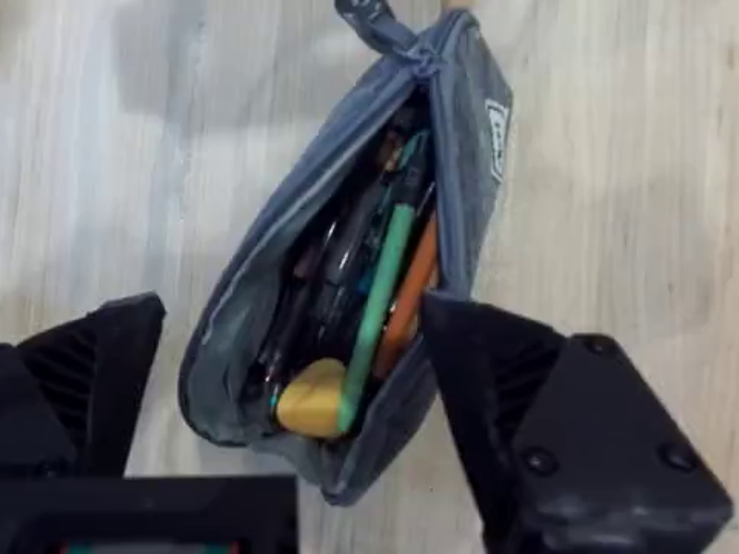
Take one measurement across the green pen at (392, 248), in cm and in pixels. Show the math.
True size ≈ 15.0 cm
Edges: (345, 431), (423, 131)
Apparent size = √((423 − 345)² + (431 − 131)²) = 310 px
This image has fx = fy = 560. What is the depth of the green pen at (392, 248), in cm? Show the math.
Depth = focal length × true size ÷ apparent size = 560 × 15.0 ÷ 310 = 27.1 cm
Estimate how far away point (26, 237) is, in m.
0.351
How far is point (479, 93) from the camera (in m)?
0.256
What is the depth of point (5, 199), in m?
0.355
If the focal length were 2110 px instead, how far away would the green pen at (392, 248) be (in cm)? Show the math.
Depth = focal length × true size ÷ apparent size = 2110 × 15.0 ÷ 310 = 102.1 cm
